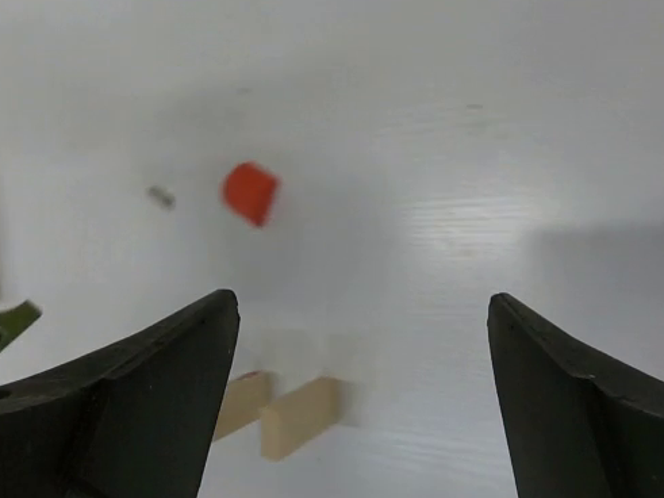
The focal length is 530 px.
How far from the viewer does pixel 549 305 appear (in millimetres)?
265

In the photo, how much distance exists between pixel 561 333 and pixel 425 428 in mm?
225

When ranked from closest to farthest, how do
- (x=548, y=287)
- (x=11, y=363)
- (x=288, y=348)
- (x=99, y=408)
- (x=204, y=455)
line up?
(x=99, y=408), (x=204, y=455), (x=548, y=287), (x=288, y=348), (x=11, y=363)

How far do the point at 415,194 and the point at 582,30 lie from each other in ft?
0.392

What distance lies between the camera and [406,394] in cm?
31.8

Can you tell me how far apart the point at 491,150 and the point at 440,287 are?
0.081 metres

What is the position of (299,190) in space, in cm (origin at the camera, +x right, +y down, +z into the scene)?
(-2.0, -3.8, 34.8)

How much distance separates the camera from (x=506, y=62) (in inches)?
10.46

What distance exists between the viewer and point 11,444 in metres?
0.064

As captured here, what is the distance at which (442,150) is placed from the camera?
0.290 m

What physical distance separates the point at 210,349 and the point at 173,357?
0.87 inches

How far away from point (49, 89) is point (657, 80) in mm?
486

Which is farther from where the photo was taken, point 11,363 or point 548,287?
point 11,363

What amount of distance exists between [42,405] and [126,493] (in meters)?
0.027

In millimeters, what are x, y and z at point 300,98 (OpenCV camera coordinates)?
(-19, -97, 341)

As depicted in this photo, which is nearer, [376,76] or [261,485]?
[376,76]

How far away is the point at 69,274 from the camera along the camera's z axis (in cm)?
50.2

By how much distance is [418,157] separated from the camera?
299mm

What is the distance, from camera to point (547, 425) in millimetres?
94

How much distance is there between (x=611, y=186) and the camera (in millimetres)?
243

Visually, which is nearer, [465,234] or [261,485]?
[465,234]

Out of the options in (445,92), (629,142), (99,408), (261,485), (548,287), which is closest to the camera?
(99,408)

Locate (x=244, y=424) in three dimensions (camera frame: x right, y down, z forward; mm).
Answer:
(-58, 117, 364)
